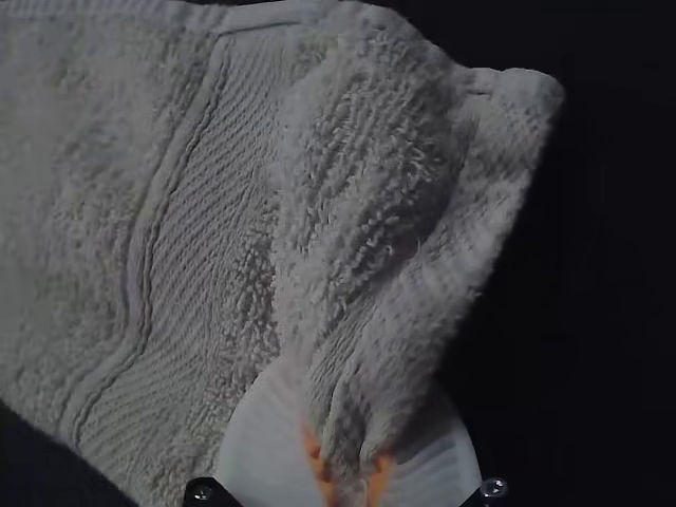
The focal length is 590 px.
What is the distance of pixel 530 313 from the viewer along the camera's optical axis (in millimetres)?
110

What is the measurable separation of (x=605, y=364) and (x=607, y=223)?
0.093ft

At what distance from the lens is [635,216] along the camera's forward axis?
4.06 inches

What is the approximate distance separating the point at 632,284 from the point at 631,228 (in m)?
0.011

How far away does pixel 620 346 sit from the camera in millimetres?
103

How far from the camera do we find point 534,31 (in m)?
0.109

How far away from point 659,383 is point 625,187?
41 mm

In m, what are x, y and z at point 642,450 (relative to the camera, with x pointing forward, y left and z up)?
(0.099, -0.061, -0.038)

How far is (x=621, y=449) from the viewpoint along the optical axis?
10.1 cm

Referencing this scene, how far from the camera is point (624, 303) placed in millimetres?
103

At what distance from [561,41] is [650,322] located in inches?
2.41

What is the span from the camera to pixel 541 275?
10.9 cm

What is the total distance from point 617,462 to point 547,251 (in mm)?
47

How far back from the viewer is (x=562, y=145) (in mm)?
108

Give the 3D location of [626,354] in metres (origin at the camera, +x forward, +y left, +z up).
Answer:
(0.102, -0.056, -0.018)

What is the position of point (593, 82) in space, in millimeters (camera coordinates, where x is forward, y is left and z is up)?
(106, -52, 38)

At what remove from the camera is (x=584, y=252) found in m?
0.107
